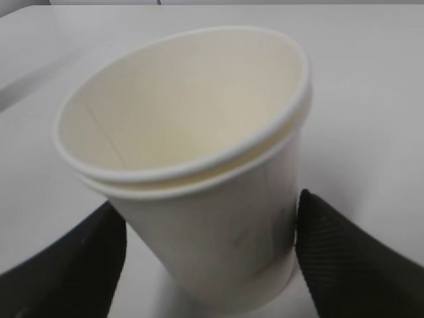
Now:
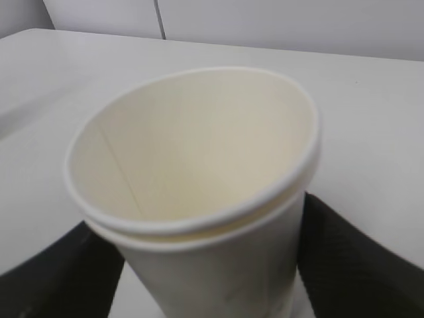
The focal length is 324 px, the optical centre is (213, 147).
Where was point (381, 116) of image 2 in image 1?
[358, 52]
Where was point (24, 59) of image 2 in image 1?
[29, 33]
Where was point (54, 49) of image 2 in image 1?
[56, 21]
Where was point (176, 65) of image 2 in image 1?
[173, 26]
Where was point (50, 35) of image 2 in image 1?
[49, 10]
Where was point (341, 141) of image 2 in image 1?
[322, 74]
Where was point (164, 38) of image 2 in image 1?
[159, 3]
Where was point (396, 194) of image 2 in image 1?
[365, 109]
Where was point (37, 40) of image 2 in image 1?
[37, 15]
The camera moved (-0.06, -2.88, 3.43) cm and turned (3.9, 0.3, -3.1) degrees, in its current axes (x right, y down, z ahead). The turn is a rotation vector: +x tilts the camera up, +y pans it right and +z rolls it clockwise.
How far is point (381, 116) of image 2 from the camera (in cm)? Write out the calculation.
Same point in image 1: (358, 52)
Lens distortion: small
Without the rotation = (358, 52) rotated by (-3.9, -0.3, 3.1) degrees = (358, 83)
Shift in y = 83 - 116 = -33 px
Pixels from centre = 83 - 147 = -64 px
Depth = (focal length * move down - pixels from centre * move ahead) / shift = (324 * (-2.88) - (-64) * 3.43) / (-33) = (-933.12 - (-219.52)) / (-33) = -713.6 / (-33) = 21.6 cm
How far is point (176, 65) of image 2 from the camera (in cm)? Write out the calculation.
Same point in image 1: (173, 26)
Lens distortion: small
Without the rotation = (173, 26) rotated by (-3.9, -0.3, 3.1) degrees = (178, 49)
Shift in y = 49 - 65 = -16 px
Pixels from centre = 49 - 147 = -98 px
Depth = (focal length * move down - pixels from centre * move ahead) / shift = (324 * (-2.88) - (-98) * 3.43) / (-16) = (-933.12 - (-336.14)) / (-16) = -596.98 / (-16) = 37.3 cm
